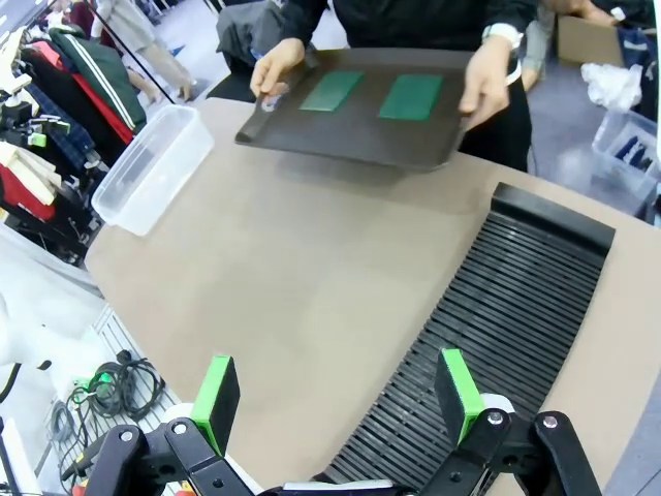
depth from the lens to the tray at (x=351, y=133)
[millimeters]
586 mm
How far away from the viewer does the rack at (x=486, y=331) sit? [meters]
0.415 m
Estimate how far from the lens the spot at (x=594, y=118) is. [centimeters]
144.1 cm
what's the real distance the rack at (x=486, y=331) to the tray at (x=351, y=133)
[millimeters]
369 mm
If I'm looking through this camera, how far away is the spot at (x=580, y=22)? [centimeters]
131.2 cm
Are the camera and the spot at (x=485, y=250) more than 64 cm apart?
No
